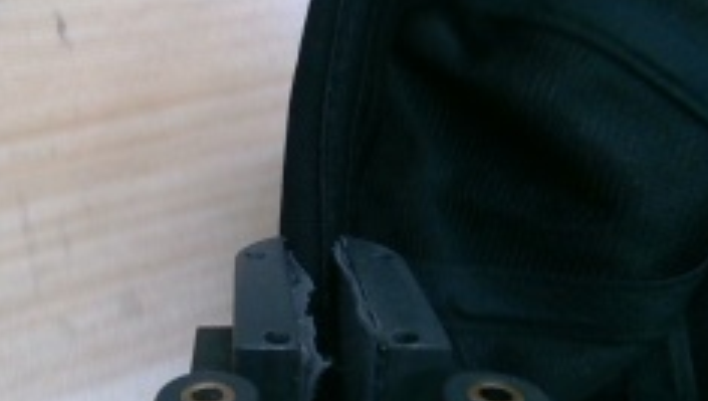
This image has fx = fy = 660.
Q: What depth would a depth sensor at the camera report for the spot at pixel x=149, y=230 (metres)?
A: 0.166 meters
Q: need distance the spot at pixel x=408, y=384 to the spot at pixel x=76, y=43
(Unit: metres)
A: 0.168 meters
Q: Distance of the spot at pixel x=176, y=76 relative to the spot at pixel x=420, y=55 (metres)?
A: 0.081 meters
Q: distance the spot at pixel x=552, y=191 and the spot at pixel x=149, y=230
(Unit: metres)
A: 0.097 meters
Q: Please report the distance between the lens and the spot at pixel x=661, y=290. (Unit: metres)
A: 0.145 meters
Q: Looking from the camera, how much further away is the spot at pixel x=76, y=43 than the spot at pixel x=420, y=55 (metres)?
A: 0.043 meters
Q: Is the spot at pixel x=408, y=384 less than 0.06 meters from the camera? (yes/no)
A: no
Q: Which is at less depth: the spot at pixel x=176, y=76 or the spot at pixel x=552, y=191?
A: the spot at pixel x=552, y=191
